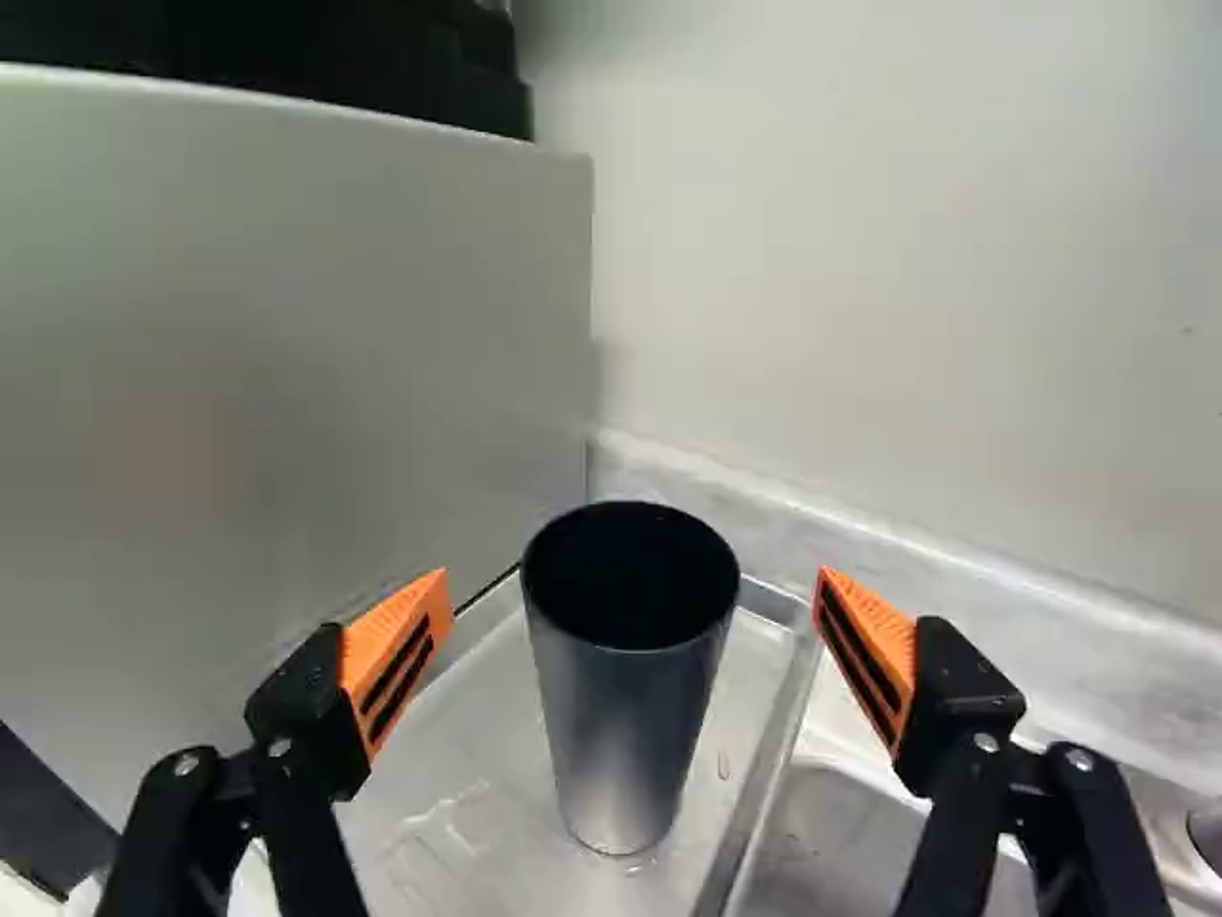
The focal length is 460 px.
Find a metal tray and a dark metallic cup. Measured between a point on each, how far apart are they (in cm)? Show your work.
Metal tray: pixel (455, 831), depth ≈ 23.9 cm
Dark metallic cup: pixel (631, 583), depth ≈ 23.0 cm
Offset across the image ≈ 16.3 cm
Depth offset = 23.9 − 23.0 = 0.9 cm
Total distance = √(offset across the image² + depth offset²) = √(16.3² + 0.9²) = 16.3 cm
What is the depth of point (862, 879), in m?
0.250
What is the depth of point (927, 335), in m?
0.305
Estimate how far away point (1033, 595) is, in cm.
31.2
